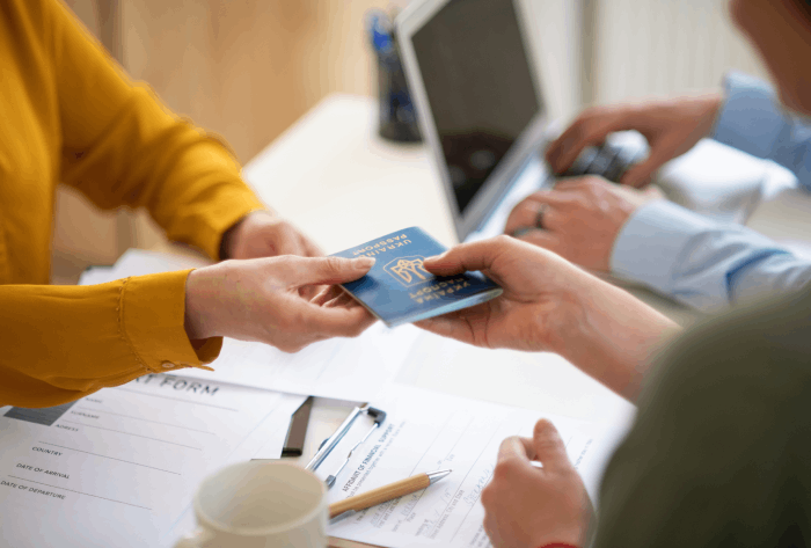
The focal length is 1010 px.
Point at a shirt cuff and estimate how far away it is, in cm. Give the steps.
Pixel: (655, 243)
Endpoints: (622, 276), (687, 210)
Apparent size = sqrt((687 - 622)^2 + (276 - 210)^2) = 93 px
Real size ≈ 8.4 cm
Distance from the camera = focal length * real size / apparent size = 1010 * 8.4 / 93 = 91.2 cm
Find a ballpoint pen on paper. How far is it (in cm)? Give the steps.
Pixel: (385, 494)
Endpoints: (329, 513), (452, 470)
Apparent size = sqrt((452 - 329)^2 + (513 - 470)^2) = 130 px
Real size ≈ 8.8 cm
Distance from the camera = focal length * real size / apparent size = 1010 * 8.8 / 130 = 68.4 cm
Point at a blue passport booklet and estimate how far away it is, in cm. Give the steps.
Pixel: (413, 280)
Endpoints: (334, 255), (499, 294)
Apparent size = sqrt((499 - 334)^2 + (294 - 255)^2) = 170 px
Real size ≈ 12.4 cm
Distance from the camera = focal length * real size / apparent size = 1010 * 12.4 / 170 = 73.7 cm
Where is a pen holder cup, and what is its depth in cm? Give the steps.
Pixel: (395, 100)
Endpoints: (386, 51), (402, 141)
Apparent size = sqrt((402 - 386)^2 + (141 - 51)^2) = 91 px
Real size ≈ 11.1 cm
Distance from the camera = focal length * real size / apparent size = 1010 * 11.1 / 91 = 123.2 cm
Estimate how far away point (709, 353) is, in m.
0.52
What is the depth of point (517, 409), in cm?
77.5
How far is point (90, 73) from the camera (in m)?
0.94
